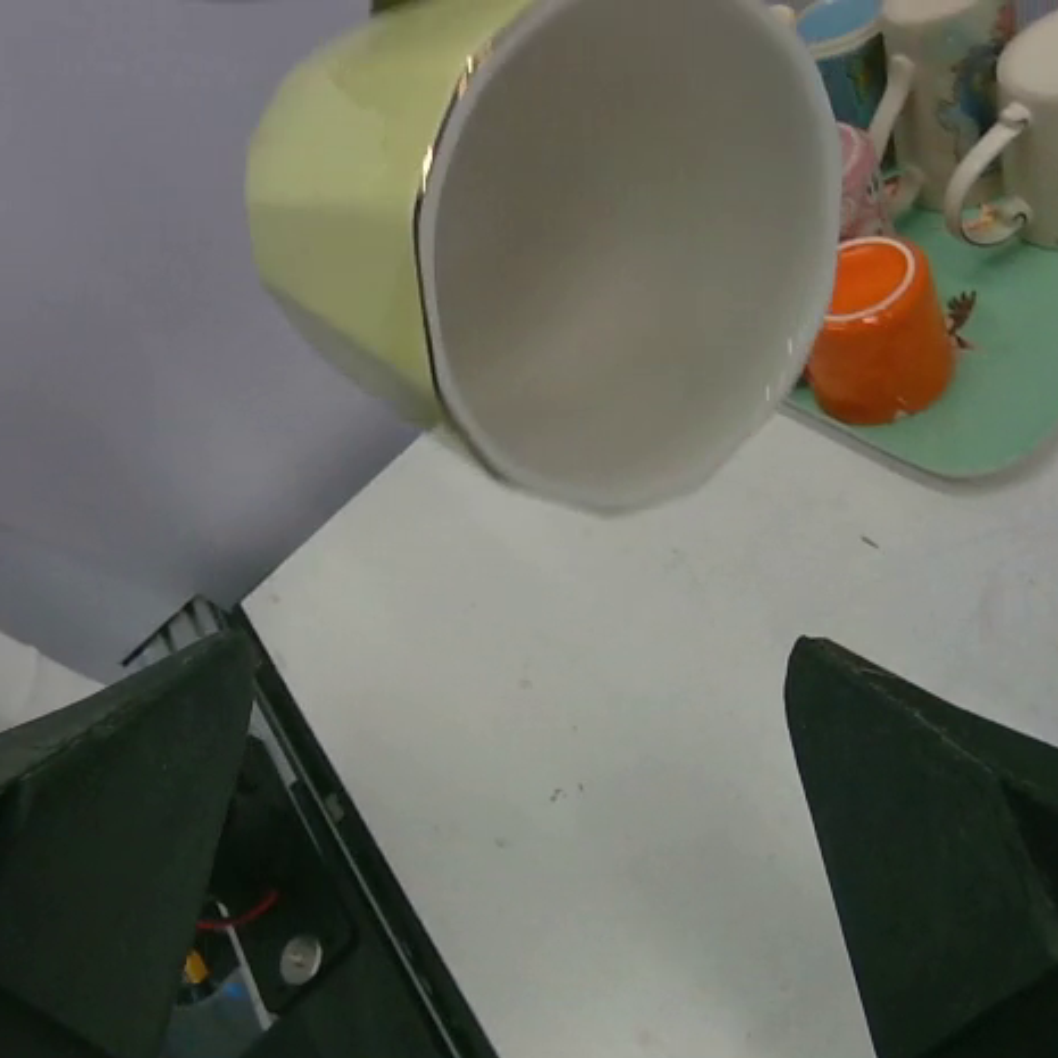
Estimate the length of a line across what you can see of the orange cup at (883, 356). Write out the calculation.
Actual size ≈ 11.0 cm
Opposite edges: (866, 425), (913, 244)
Size in pixels = √((913 − 866)² + (425 − 244)²) = 187 px
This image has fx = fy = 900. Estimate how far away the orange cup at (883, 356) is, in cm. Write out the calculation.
Depth = focal length × actual size / size in pixels = 900 × 11.0 / 187 = 52.9 cm
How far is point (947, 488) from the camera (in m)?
0.525
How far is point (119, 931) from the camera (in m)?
0.101
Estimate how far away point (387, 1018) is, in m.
0.497
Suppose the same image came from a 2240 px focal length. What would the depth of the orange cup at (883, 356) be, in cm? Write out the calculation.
Depth = focal length × actual size / size in pixels = 2240 × 11.0 / 187 = 131.8 cm
